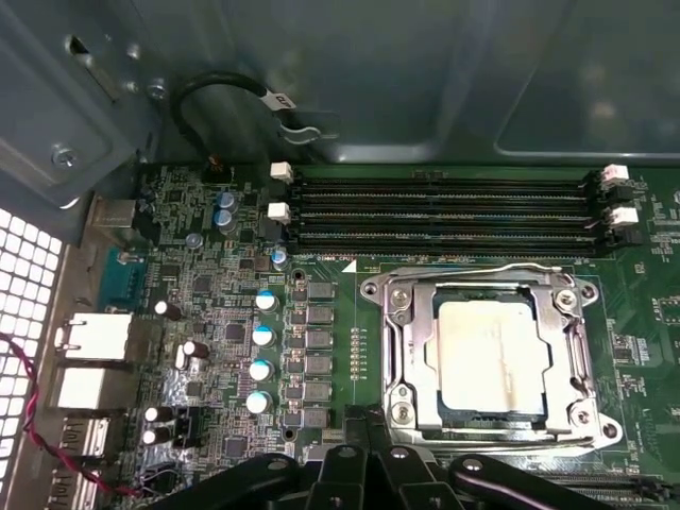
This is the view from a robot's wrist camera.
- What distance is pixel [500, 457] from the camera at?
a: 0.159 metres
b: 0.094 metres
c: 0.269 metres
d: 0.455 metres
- a
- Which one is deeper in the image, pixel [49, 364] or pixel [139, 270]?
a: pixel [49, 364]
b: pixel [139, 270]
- b
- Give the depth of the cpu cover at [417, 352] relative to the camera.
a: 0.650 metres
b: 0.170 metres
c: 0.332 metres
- b
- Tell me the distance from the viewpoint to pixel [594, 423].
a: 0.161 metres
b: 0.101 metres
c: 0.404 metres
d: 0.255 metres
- a
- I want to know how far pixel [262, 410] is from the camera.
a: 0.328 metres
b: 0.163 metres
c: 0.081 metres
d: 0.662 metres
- b
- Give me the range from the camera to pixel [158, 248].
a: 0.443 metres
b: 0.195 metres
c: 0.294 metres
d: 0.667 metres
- b
